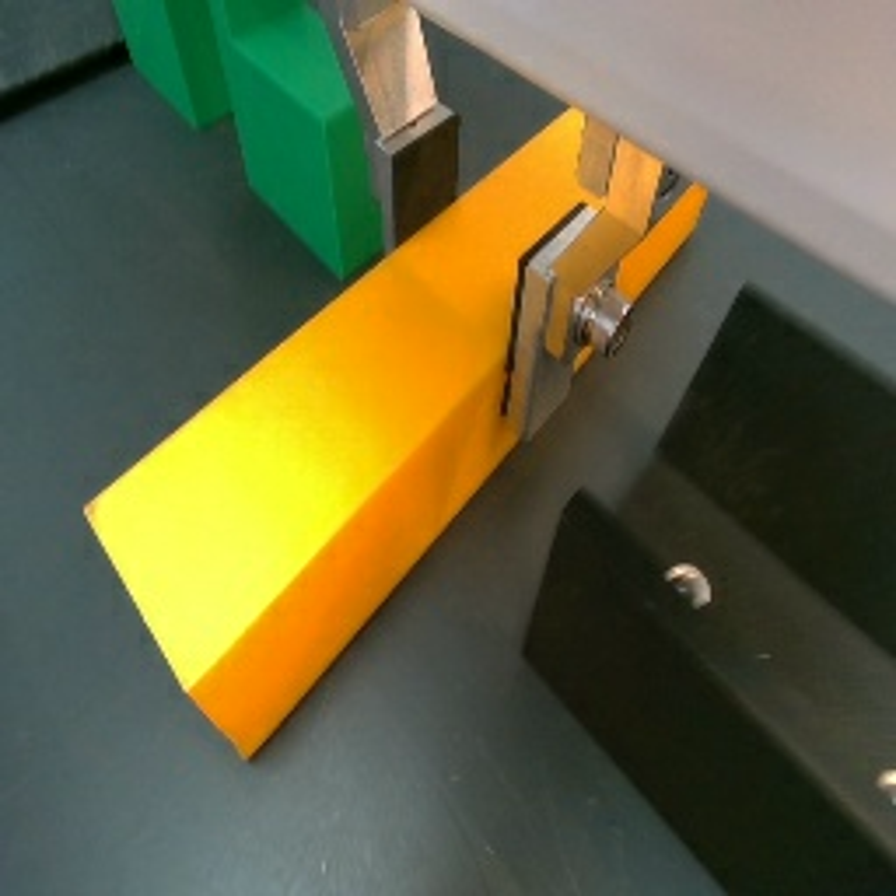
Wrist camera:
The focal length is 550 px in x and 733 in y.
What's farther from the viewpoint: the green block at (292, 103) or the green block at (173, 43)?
the green block at (173, 43)
